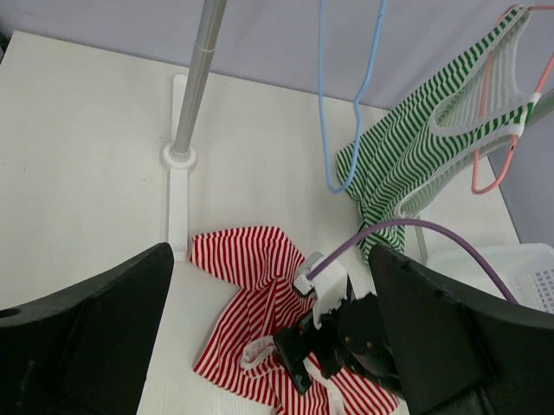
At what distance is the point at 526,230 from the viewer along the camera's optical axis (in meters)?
0.876

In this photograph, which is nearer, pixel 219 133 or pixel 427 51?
pixel 219 133

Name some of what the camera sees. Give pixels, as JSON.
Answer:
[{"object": "pink hanger", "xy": [508, 161]}, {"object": "bare blue hanger", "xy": [358, 124]}, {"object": "white mesh basket", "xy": [519, 268]}]

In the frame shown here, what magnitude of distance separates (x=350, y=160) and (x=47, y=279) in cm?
55.4

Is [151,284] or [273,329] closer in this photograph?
[151,284]

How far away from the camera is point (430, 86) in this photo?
1.869 ft

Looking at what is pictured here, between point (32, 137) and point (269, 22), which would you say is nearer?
point (32, 137)

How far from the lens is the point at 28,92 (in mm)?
557

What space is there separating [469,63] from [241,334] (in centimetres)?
53.3

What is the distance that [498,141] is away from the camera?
336 mm

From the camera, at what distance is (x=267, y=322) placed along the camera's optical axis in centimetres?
49.0

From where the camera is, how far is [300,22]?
2.032ft

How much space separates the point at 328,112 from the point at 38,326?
0.770 metres

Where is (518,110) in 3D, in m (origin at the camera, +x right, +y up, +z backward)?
(0.235, 0.098, -0.327)

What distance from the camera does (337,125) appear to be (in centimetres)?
76.6

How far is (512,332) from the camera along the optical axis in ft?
0.203

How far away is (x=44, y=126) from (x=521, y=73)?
0.981m

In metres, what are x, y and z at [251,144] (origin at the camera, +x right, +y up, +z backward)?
(-0.053, 0.130, -0.664)
